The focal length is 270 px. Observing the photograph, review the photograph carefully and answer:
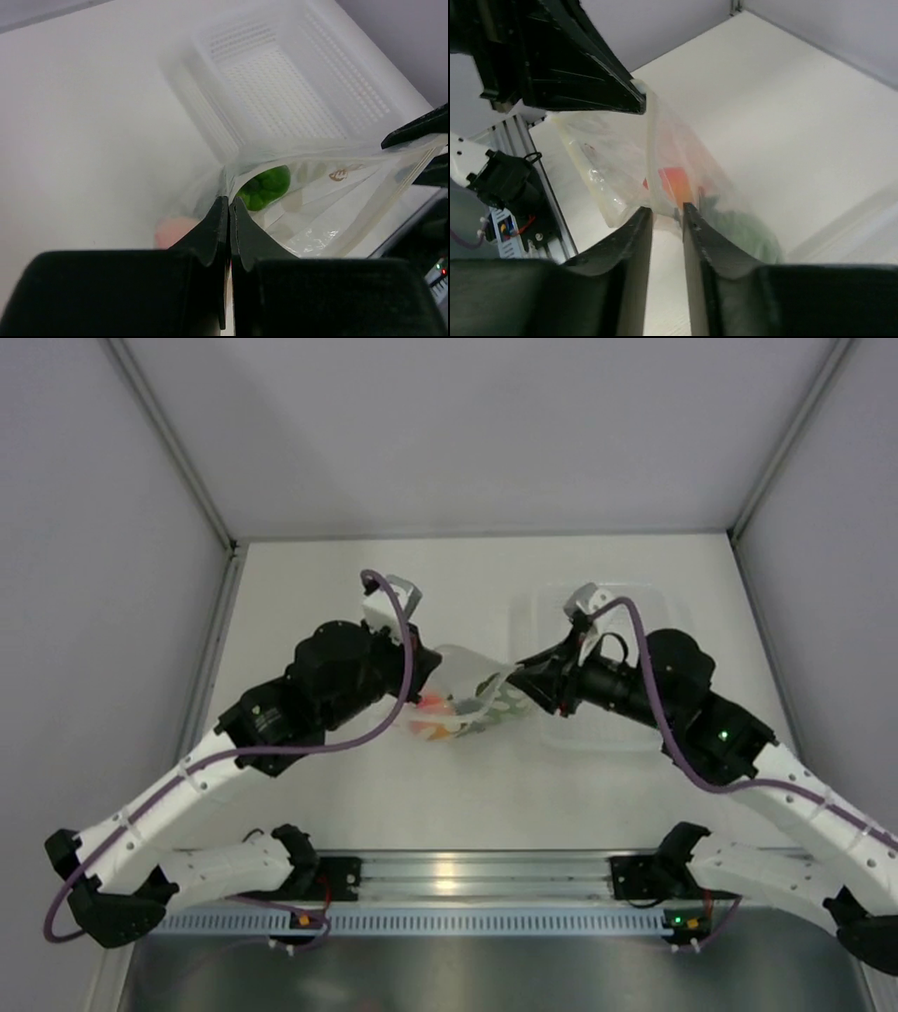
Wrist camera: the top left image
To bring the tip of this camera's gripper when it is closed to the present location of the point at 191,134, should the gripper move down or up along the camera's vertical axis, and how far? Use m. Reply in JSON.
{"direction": "up", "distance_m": 0.080}

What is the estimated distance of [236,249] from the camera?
0.079 m

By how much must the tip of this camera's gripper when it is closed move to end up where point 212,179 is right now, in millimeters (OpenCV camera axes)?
(-26, 0, 325)

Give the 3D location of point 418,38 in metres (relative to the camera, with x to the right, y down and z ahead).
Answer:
(0.437, -0.296, 0.617)

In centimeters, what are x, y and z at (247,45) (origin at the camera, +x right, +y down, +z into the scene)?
(4.1, -25.2, 55.9)

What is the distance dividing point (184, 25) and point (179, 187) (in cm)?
36.0

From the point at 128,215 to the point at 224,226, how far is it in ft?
1.209

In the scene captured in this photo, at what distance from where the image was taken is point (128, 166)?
45.7 centimetres

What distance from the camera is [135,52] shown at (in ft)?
1.763

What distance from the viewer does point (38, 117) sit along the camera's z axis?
45.9 cm

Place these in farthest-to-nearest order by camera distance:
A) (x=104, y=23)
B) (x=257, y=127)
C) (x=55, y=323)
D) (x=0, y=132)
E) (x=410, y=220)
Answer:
1. (x=104, y=23)
2. (x=410, y=220)
3. (x=0, y=132)
4. (x=257, y=127)
5. (x=55, y=323)

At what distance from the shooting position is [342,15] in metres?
0.679

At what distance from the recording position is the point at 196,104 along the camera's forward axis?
52.0 centimetres

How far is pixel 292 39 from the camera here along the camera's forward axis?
1.890 feet

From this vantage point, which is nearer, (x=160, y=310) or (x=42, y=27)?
(x=160, y=310)

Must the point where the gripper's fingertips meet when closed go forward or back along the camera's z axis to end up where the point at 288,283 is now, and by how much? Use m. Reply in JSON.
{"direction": "back", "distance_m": 0.117}

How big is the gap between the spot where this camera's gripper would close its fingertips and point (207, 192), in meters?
0.318

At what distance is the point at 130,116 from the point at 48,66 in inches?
7.05

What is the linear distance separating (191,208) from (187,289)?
0.419m

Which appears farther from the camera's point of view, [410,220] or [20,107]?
[410,220]

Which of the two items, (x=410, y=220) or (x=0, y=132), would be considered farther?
(x=410, y=220)

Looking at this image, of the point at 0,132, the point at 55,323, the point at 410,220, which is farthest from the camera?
the point at 410,220

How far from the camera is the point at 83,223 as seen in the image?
1.360 ft

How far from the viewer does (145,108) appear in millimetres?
498

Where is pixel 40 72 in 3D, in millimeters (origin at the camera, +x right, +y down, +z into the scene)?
(-337, -174, 489)

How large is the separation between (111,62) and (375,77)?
491 millimetres

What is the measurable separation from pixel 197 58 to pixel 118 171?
279 mm
